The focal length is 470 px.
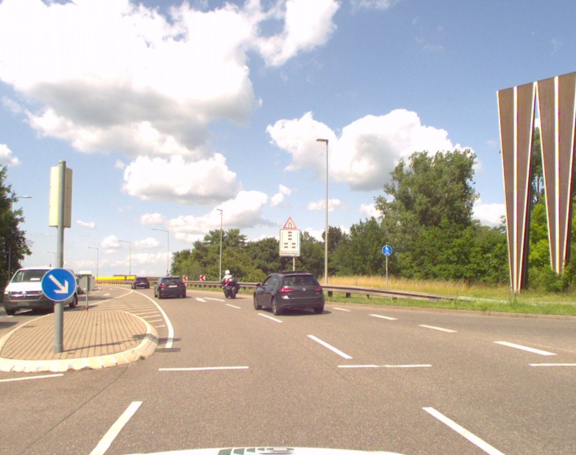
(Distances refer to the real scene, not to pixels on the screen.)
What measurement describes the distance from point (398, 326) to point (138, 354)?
703 cm

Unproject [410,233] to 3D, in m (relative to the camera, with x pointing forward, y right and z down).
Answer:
(80.52, 20.10, 1.27)

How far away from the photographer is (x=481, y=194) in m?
80.1

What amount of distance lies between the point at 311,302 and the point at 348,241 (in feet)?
186

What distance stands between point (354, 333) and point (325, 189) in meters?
14.9

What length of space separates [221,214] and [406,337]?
40.7 m

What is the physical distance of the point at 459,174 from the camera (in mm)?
80972

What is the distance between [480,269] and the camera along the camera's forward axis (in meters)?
65.1

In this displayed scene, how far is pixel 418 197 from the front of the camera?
79.5 m

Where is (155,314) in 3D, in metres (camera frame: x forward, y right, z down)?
(17.32, -5.11, 3.28)

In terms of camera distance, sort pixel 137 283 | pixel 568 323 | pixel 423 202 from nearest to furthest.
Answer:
pixel 568 323 → pixel 137 283 → pixel 423 202

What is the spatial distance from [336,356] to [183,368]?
2.70 meters

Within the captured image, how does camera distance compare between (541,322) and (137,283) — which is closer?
(541,322)

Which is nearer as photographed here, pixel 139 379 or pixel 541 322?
pixel 139 379

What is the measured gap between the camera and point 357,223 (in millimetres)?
74107

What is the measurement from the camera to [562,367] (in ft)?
24.0

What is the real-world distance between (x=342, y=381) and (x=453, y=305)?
35.4 feet

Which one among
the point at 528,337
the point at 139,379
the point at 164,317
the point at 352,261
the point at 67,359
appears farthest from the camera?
the point at 352,261

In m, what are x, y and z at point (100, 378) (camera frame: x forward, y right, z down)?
(6.48, -2.74, 2.17)

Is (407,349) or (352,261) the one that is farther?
(352,261)

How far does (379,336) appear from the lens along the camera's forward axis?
10.7 metres

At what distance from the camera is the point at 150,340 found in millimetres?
9618

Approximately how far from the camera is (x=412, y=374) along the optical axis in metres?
6.85
